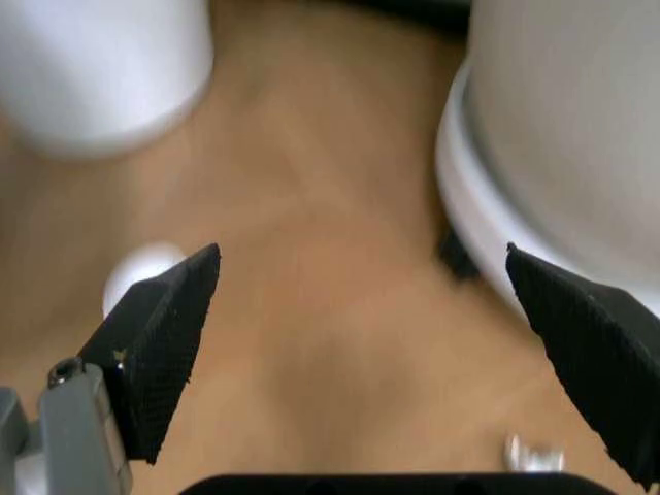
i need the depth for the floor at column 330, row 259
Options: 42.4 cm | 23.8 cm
42.4 cm
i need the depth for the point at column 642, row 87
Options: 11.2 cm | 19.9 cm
19.9 cm
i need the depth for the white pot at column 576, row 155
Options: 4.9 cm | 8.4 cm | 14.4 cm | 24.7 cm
24.7 cm
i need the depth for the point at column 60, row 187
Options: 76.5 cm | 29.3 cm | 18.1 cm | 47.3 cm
47.3 cm
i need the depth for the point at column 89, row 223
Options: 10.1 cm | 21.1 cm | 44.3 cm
44.3 cm
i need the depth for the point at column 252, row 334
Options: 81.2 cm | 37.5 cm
37.5 cm
